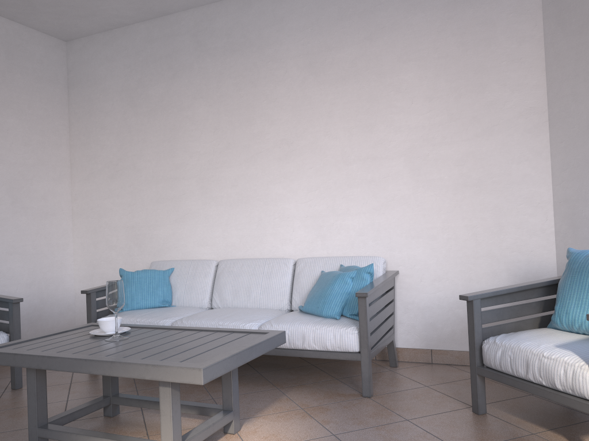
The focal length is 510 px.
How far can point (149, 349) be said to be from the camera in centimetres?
222

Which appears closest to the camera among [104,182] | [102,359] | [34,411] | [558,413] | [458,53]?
[102,359]

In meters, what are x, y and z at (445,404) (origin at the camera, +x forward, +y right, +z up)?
(2.71, 0.80, -0.98)

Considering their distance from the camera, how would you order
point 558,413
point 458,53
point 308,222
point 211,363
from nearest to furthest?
point 211,363 < point 558,413 < point 458,53 < point 308,222

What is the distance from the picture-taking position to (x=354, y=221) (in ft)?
12.3

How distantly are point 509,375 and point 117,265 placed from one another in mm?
3521

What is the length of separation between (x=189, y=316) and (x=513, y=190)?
7.69 ft

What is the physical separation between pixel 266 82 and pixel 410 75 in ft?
3.75

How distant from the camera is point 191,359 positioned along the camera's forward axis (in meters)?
2.01

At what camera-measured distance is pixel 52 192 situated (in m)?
4.72

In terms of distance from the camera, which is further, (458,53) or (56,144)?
(56,144)

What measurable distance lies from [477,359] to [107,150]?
369 cm

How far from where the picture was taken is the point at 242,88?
13.6 feet

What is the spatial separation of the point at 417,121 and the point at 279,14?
4.67 feet

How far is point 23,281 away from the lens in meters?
4.41

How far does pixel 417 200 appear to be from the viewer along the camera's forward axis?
3.57m

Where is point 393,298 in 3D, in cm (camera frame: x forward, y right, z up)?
(348, 68, -53)

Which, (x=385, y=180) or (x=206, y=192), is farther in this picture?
(x=206, y=192)

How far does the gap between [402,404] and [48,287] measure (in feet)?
11.2

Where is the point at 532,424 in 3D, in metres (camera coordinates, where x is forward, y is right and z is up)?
(2.39, 1.12, -0.96)

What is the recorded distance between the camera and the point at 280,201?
400cm

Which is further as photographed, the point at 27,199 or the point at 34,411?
the point at 27,199

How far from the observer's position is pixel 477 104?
134 inches
